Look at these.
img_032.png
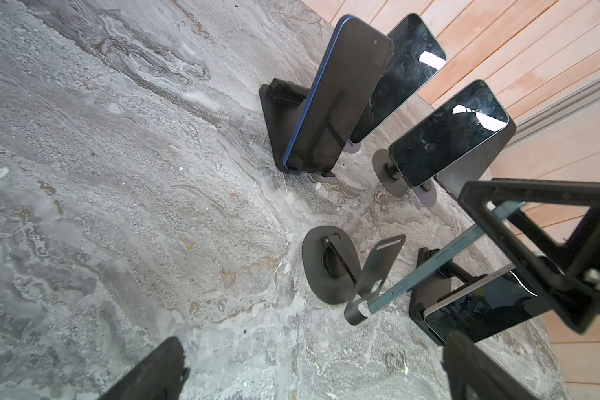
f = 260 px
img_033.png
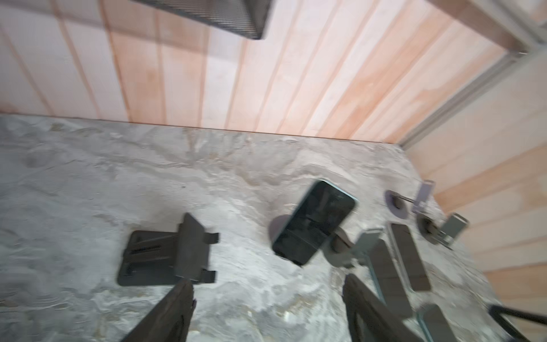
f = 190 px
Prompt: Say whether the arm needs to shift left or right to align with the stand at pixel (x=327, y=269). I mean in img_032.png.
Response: right

